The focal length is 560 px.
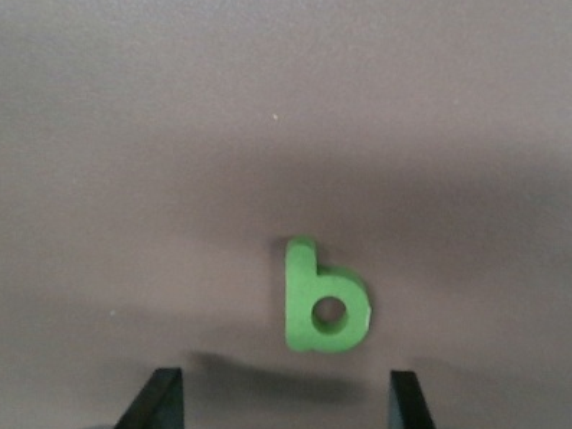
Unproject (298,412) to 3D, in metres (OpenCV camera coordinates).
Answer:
(0.004, 0.063, 0.178)

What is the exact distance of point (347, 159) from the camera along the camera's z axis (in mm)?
156

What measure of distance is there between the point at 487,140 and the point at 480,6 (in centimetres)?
3.6

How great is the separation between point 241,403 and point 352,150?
0.288 ft

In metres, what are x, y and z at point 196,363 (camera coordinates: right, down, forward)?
(-0.027, 0.046, 0.177)

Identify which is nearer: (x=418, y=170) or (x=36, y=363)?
(x=418, y=170)

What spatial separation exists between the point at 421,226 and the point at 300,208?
35 millimetres

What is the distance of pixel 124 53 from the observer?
0.504 feet

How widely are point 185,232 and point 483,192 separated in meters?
0.09

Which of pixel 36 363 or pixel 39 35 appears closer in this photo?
pixel 39 35

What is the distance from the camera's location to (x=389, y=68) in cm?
14.9

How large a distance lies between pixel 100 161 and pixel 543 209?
128 millimetres

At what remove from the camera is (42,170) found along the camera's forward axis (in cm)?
16.4

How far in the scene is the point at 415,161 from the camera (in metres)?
0.15

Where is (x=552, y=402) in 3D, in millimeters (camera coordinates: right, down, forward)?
(84, 59, 170)

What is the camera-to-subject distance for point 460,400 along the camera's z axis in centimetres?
17.3

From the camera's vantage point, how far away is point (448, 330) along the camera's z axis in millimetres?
167

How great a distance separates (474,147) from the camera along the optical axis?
0.15 m

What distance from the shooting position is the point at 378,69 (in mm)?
149

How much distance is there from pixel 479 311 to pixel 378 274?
33mm

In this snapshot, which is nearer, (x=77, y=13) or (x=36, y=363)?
(x=77, y=13)
